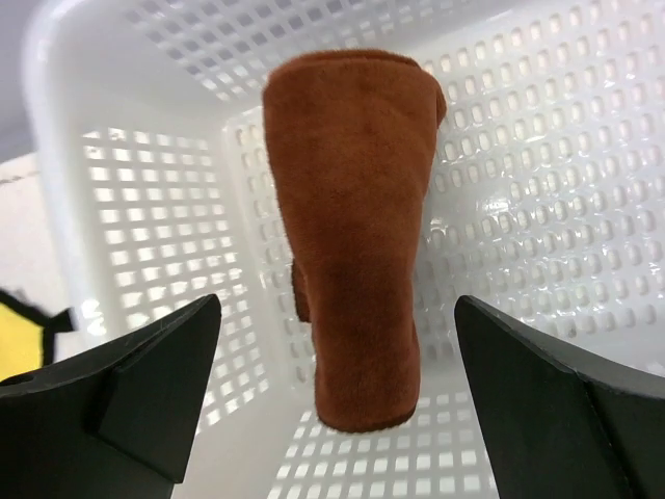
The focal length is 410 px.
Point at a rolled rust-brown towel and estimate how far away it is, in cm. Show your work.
Location: (353, 238)
Opposite edges: (351, 50), (374, 430)
Apparent span = √((374 - 351)² + (430 - 50)²) = 381 px
True span ≈ 17.2 cm
Distance from the camera = focal length × true span / apparent span = 410 × 17.2 / 381 = 18.5 cm
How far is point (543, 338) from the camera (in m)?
0.104
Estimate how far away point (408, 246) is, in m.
0.186
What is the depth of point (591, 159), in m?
0.216
